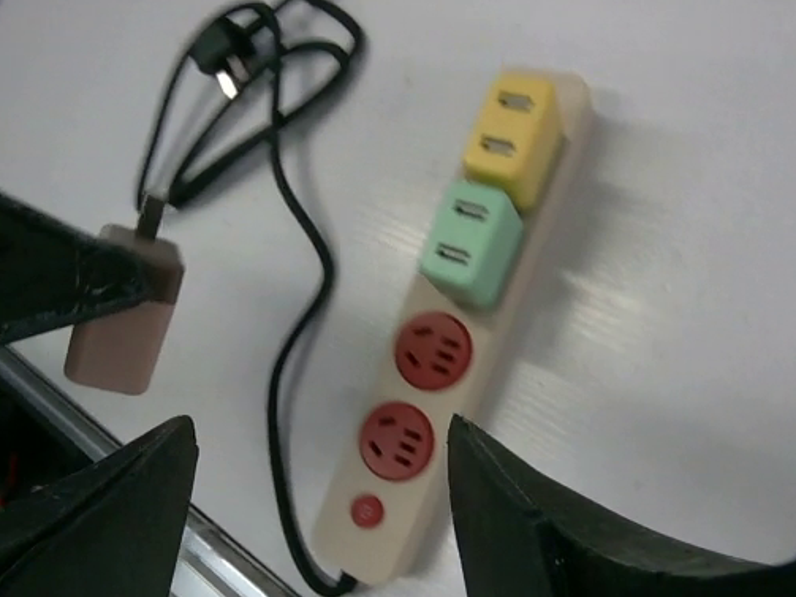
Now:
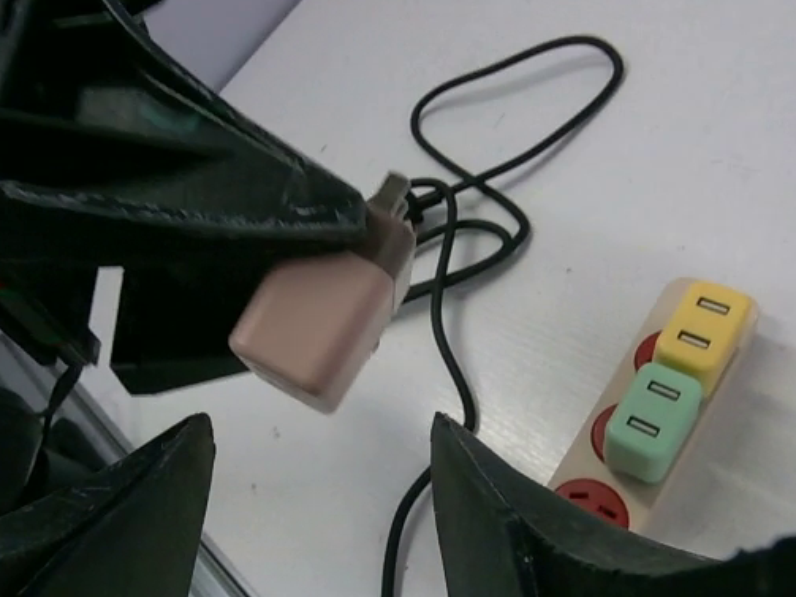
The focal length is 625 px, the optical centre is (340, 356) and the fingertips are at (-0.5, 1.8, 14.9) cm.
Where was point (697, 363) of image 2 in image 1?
[503, 172]
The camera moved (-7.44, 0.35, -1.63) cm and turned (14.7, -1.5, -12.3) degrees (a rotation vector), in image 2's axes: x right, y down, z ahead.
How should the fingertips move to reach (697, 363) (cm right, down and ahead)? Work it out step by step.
In image 1: (503, 172)
Lens distortion: small
With the camera's turn undone = (503, 172) rotated by (-14.7, 1.5, 12.3) degrees = (532, 375)
Shift in x = 532 − 697 = -165 px
Pixels from centre = 532 − 340 = 192 px
Depth = (focal length × move right − pixels from centre × move ahead) / shift = (625 × (-7.44) − 192 × (-1.63)) / (-165) = (-4650 − (-312.96)) / (-165) = -4337.04 / (-165) = 26.3 cm
Right of the camera ≈ 15.2 cm
Down from the camera ≈ 0.3 cm
Offset = (right, down, depth) − fingertips = (15.2, 0.3, 26.3) − (-0.5, 1.8, 14.9) = (15.7, -1.5, 11.4) cm
Between the fingers? no
